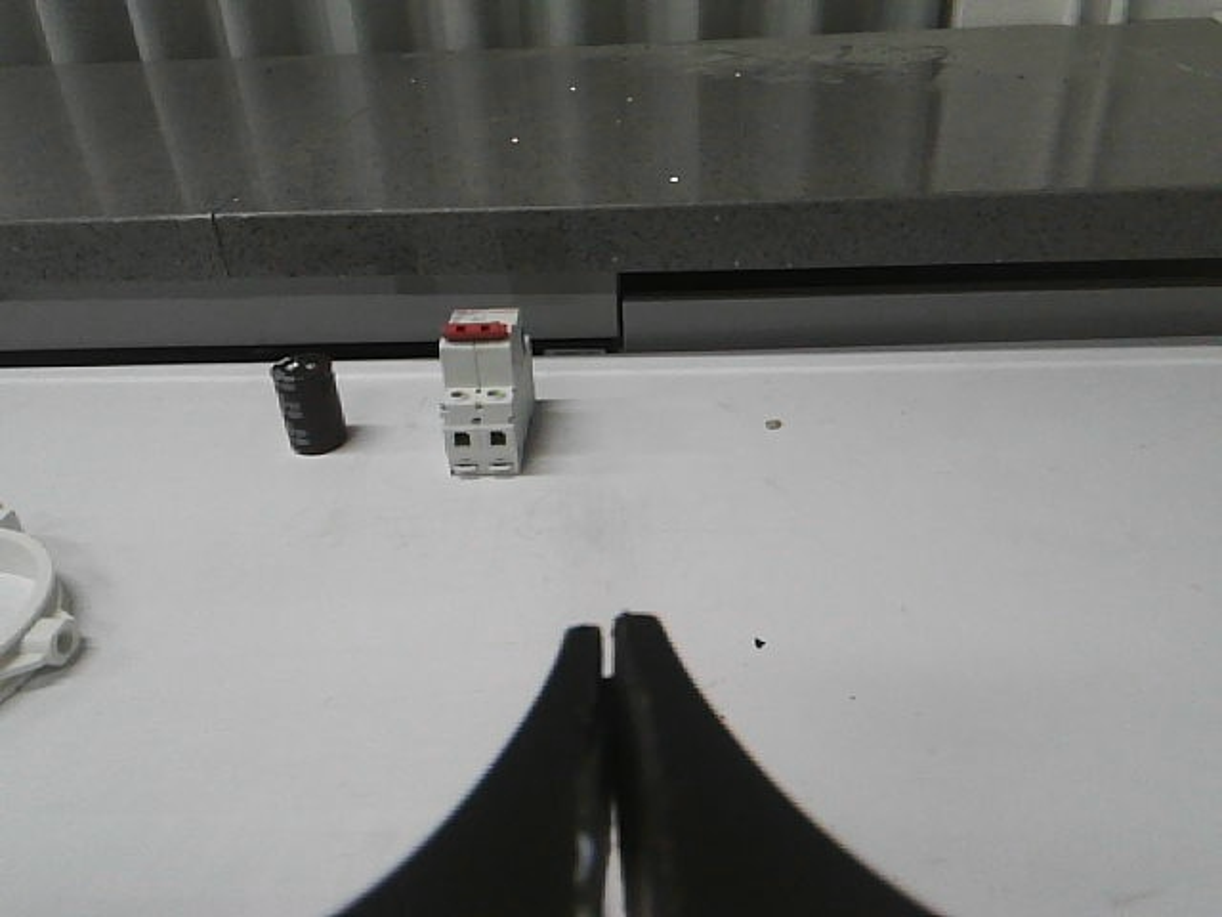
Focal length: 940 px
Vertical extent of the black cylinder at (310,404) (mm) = 49
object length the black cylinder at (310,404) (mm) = 54
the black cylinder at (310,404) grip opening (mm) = 29
